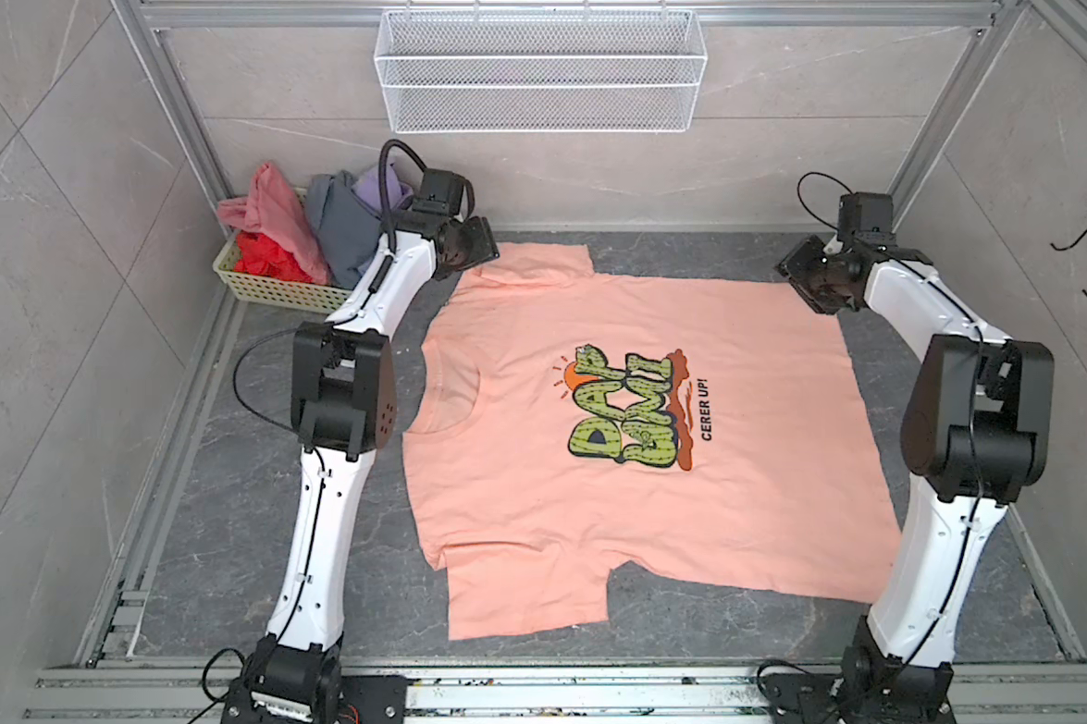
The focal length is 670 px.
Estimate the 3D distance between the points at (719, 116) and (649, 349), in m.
0.387
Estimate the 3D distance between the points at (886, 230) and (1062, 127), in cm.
29.2
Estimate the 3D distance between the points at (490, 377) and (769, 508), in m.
0.431
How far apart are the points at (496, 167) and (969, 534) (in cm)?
83.5
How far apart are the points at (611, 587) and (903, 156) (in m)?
0.860
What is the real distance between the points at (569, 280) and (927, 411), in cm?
64.9
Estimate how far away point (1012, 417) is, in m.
0.577
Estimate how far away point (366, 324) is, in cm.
68.2
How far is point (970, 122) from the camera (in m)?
1.040
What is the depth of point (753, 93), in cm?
105.4
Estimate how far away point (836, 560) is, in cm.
85.7
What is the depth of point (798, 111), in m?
1.077
